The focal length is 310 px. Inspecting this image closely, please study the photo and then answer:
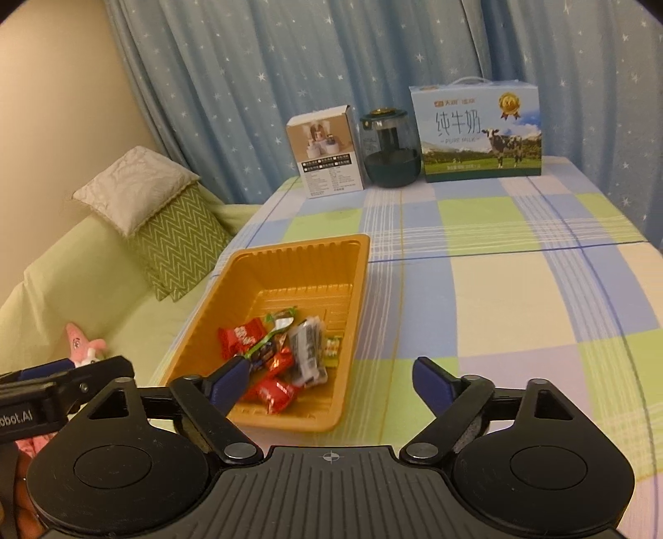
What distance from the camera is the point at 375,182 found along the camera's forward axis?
657mm

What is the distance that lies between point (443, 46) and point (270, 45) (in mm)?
600

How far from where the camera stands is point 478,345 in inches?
12.22

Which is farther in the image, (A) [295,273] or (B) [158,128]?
(B) [158,128]

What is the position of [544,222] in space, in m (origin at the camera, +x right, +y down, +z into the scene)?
(0.357, -0.107, 0.422)

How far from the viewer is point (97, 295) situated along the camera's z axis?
1030mm

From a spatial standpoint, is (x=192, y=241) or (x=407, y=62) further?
(x=192, y=241)

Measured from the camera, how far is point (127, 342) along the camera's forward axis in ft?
3.40

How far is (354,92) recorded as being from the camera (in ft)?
2.68

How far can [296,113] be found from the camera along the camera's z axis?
969 mm

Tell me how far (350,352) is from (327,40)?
91.8 centimetres

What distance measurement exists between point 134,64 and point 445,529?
1.79 m

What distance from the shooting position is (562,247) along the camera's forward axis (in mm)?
370

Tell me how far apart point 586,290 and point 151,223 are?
132.5cm

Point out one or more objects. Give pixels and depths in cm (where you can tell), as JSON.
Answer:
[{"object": "milk carton case", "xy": [477, 133], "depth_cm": 52.5}, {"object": "dark packet", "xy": [307, 348], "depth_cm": 33.2}, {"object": "dark glass jar", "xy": [390, 149]}, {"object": "orange plastic tray", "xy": [290, 265], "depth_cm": 45.2}, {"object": "green-and-silver wrapper", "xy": [278, 321], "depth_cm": 38.3}, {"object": "white product box", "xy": [327, 154], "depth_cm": 62.8}]

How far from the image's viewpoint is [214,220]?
1.27m

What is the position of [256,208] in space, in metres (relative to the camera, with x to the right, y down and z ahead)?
(-0.309, -0.325, 1.242)

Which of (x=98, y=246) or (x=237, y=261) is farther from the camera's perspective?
(x=98, y=246)
